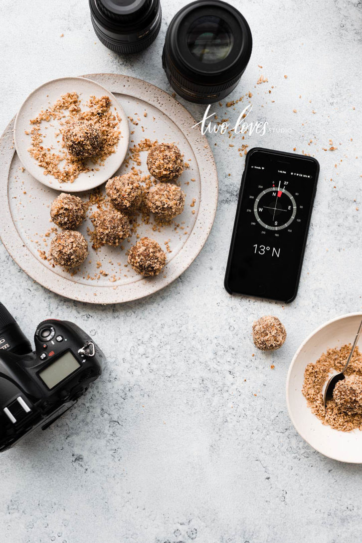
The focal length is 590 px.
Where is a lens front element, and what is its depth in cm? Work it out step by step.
Location: (210, 39)
Edges: (206, 15), (214, 63)
Size in the image = √((214 − 206)² + (63 − 15)²) = 49 px
True size ≈ 4.4 cm
Depth = focal length × true size / size in the image = 590 × 4.4 / 49 = 53.0 cm
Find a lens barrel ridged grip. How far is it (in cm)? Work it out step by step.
Location: (190, 84)
Edges: (163, 69), (232, 88)
Size in the image = √((232 − 163)² + (88 − 69)²) = 72 px
True size ≈ 6.6 cm
Depth = focal length × true size / size in the image = 590 × 6.6 / 72 = 54.1 cm
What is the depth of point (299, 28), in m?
0.617
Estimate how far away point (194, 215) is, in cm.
59.4
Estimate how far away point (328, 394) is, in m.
0.589
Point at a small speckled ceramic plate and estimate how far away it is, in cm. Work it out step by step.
Location: (53, 130)
Edges: (37, 89), (100, 183)
Size in the image = √((100 − 37)² + (183 − 89)²) = 113 px
True size ≈ 11.2 cm
Depth = focal length × true size / size in the image = 590 × 11.2 / 113 = 58.5 cm
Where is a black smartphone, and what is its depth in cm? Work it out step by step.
Location: (271, 224)
Edges: (258, 297), (284, 152)
Size in the image = √((284 − 258)² + (297 − 152)²) = 147 px
True size ≈ 15.0 cm
Depth = focal length × true size / size in the image = 590 × 15.0 / 147 = 60.2 cm
